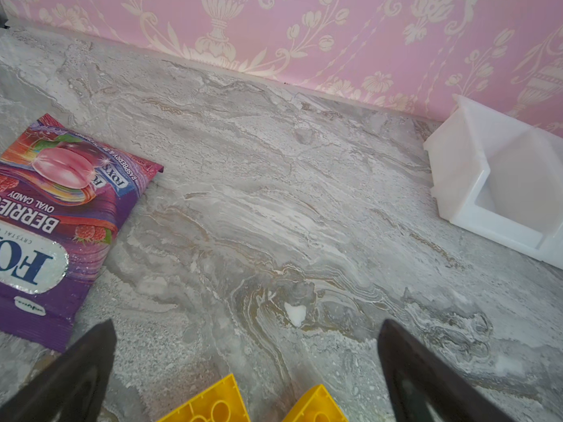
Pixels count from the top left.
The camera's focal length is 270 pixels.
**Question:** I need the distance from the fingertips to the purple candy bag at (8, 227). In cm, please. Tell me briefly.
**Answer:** 20.7 cm in a straight line.

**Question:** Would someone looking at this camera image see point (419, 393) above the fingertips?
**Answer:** No.

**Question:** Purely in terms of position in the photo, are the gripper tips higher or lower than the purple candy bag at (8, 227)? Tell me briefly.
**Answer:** The gripper tips are lower in the photo.

